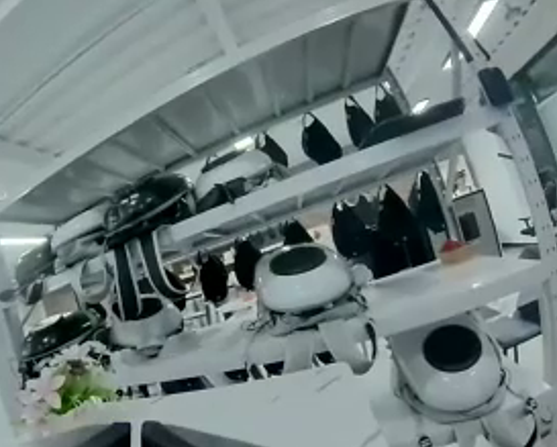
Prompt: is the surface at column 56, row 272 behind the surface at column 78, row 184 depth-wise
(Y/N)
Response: N.

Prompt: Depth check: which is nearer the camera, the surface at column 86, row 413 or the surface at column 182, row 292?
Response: surface at column 86, row 413

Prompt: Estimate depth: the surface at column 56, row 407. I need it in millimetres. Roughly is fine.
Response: 334

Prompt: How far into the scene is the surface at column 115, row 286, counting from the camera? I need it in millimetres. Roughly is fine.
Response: 844

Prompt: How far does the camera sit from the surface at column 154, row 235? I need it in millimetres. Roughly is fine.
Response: 843

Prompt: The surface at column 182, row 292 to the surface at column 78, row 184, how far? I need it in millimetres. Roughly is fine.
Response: 797

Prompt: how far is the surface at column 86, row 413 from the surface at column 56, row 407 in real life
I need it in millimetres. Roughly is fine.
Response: 52

